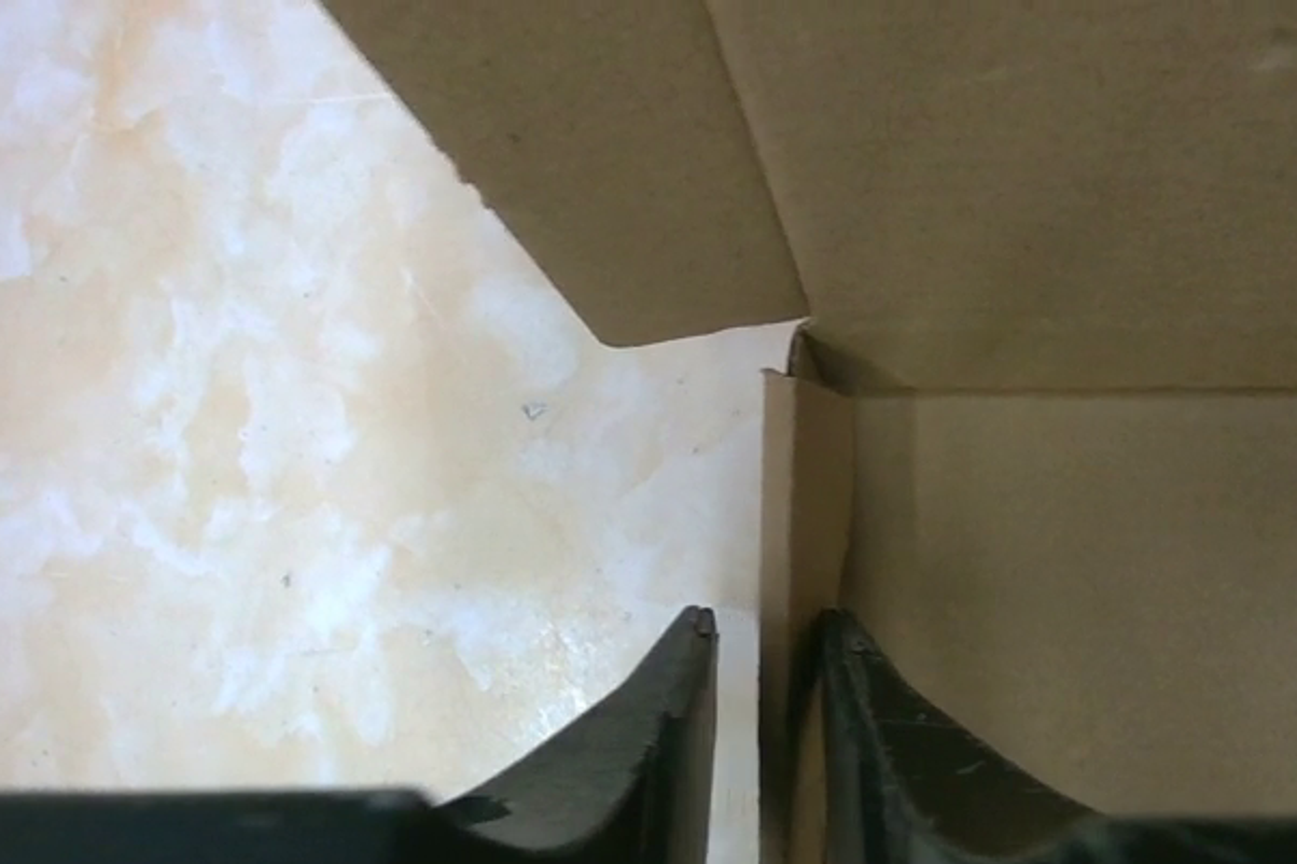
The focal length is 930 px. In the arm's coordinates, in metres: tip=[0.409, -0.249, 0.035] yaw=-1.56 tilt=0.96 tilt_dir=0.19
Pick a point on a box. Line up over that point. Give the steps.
Box: pixel (1214, 257)
Going straight down, the gripper lands at: (769, 637)
Offset right in the picture ≈ 0.060 m
Offset up in the picture ≈ 0.045 m
Picture right, in the arm's axes = (cos(yaw), sin(yaw)) = (cos(-1.56), sin(-1.56)) = (0.011, -1.000)
Picture up, in the arm's axes = (-sin(yaw), cos(yaw)) = (1.000, 0.011)
Move = offset right × picture right + offset up × picture up = 0.060 × (0.011, -1.000) + 0.045 × (1.000, 0.011) = (0.046, -0.060) m
New position = tip + move = (0.409, -0.249) + (0.046, -0.060) = (0.455, -0.309) m
Length of the move = √(0.046² + (-0.060)²) = 0.076 m
Lined up to begin with (within 0.02 m)? 0.076 ≥ 0.02, so no
